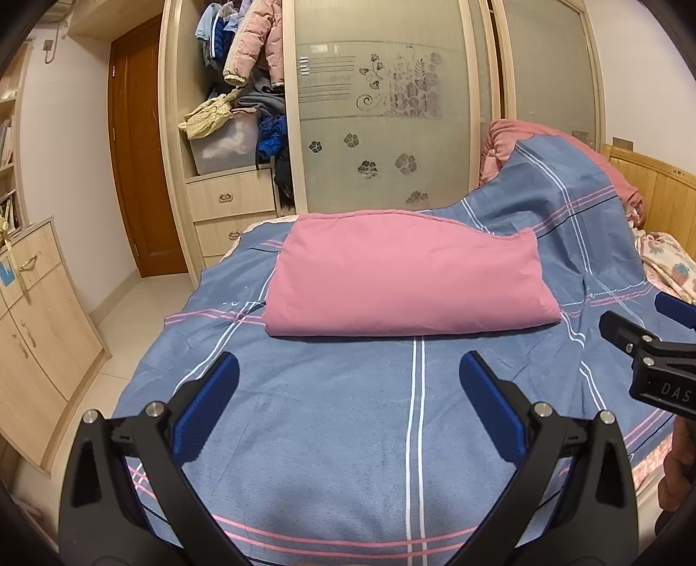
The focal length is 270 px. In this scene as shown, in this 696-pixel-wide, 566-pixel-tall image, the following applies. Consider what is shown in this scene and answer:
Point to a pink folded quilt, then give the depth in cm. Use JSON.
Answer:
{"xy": [405, 283], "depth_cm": 39.5}

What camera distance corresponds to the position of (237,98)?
910 mm

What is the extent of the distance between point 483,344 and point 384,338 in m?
0.163

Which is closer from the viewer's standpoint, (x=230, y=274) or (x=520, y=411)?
(x=520, y=411)

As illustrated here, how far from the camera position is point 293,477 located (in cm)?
21.6

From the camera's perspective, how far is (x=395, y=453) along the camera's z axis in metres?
0.240

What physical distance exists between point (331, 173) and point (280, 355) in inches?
33.71

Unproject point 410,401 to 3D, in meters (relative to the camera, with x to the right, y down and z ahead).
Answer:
(0.079, 0.153, 0.303)

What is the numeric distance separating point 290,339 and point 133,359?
1.250 metres

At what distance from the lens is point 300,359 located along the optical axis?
376 mm

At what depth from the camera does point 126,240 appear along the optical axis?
1.576 m

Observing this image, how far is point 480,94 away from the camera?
887mm

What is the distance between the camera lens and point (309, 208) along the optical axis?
110.3 cm

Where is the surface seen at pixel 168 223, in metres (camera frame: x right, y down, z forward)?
(-1.253, -0.388, 1.545)

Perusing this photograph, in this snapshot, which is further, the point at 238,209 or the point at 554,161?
the point at 238,209

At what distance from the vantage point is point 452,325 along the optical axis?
382mm

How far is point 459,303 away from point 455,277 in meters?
0.042

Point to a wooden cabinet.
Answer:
(35, 322)
